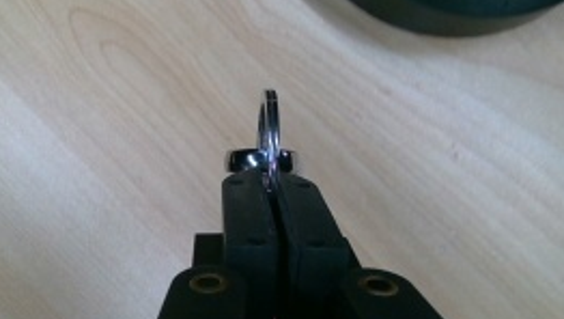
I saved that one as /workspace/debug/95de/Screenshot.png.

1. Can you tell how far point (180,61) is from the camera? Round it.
22 cm.
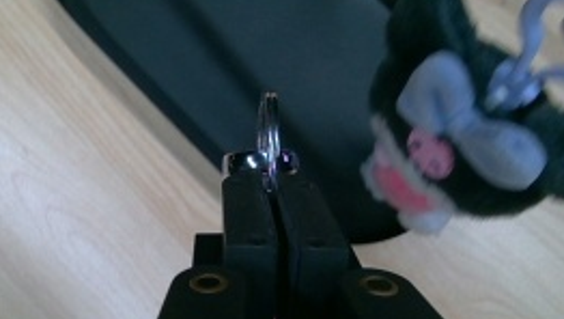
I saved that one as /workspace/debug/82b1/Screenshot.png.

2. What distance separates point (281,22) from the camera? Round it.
Approximately 29 cm.
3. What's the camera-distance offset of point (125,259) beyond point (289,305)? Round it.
Point (125,259) is 19 cm farther back.
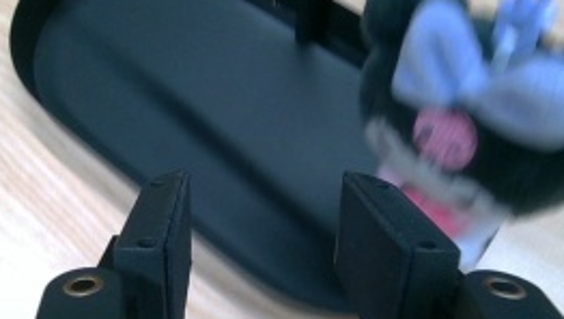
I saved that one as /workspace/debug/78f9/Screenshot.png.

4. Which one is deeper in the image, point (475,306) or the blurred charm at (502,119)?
The blurred charm at (502,119) is more distant.
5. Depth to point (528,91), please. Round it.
Somewhere near 12 cm.
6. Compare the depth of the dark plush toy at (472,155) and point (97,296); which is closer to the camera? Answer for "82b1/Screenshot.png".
The dark plush toy at (472,155) sits closer.
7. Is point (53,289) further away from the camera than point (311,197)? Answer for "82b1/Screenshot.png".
yes
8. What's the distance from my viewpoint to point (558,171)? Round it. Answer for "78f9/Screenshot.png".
Close to 13 cm.
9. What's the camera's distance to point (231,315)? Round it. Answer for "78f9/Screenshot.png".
I'd say 23 cm.
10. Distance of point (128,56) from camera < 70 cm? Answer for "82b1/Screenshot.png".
yes
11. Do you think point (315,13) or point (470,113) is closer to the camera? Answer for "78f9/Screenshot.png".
Point (470,113), by the look of it.
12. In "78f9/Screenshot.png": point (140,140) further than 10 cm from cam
yes
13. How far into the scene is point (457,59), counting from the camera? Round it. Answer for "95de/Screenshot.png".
About 22 cm.
